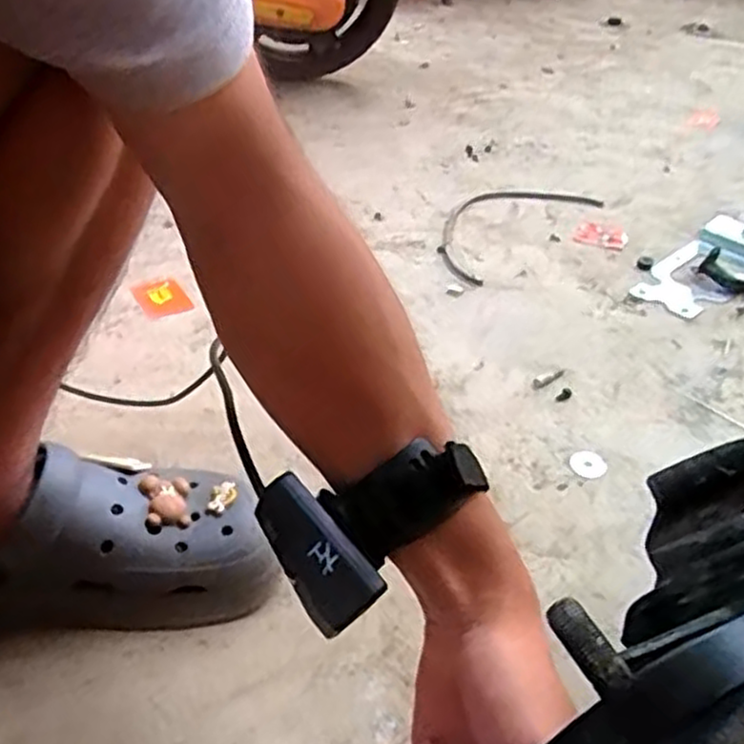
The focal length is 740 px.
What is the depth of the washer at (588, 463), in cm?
64.3
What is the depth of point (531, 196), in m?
1.000
